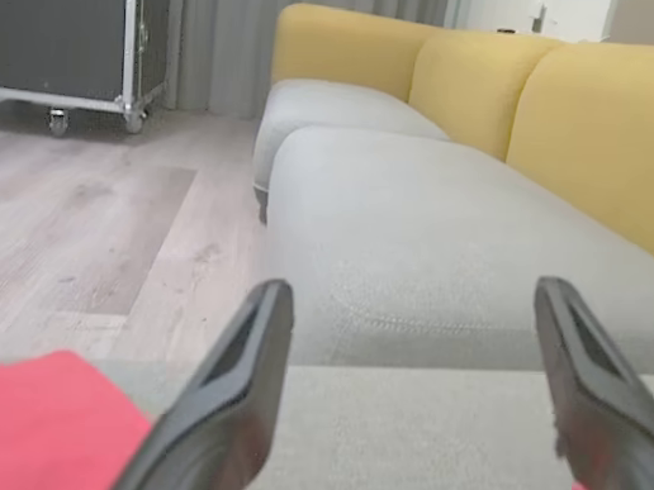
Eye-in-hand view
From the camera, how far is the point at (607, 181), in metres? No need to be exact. Maybe 1.13 m.
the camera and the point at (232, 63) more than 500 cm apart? Nope
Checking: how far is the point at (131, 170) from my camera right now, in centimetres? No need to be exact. 220 cm or so.
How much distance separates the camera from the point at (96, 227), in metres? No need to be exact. Maybe 1.66 m.
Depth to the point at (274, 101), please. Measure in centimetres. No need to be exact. Depth: 212 cm.
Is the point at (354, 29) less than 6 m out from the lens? Yep
